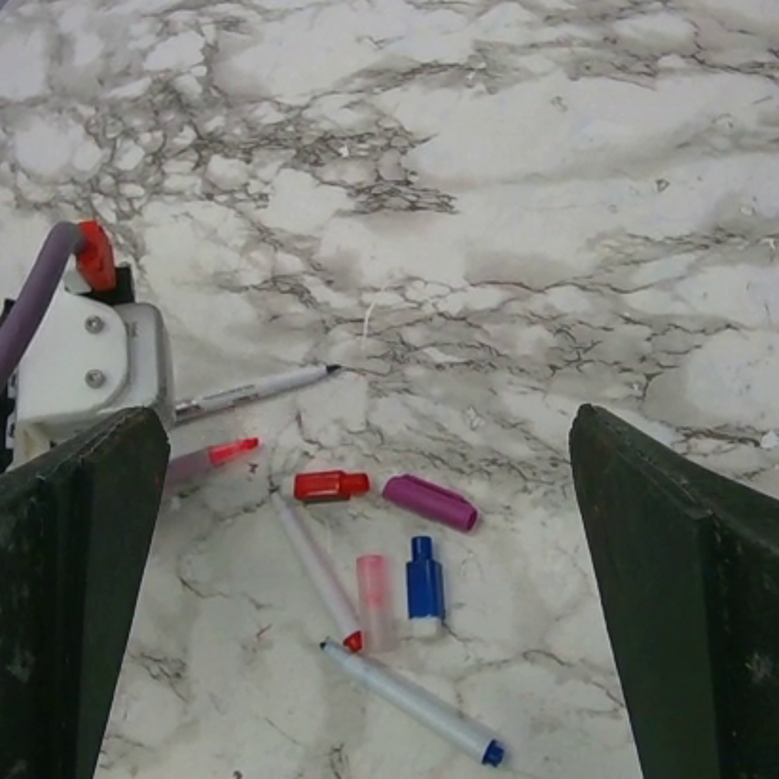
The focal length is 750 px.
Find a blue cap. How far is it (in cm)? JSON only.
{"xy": [423, 586], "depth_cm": 30.5}
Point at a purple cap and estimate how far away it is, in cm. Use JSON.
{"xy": [431, 505], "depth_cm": 32.2}
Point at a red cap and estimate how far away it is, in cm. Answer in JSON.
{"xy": [334, 486], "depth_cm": 33.8}
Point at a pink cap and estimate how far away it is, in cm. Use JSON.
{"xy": [372, 590], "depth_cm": 31.4}
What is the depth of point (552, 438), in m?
0.32
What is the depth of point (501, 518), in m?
0.32
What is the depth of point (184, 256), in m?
0.46
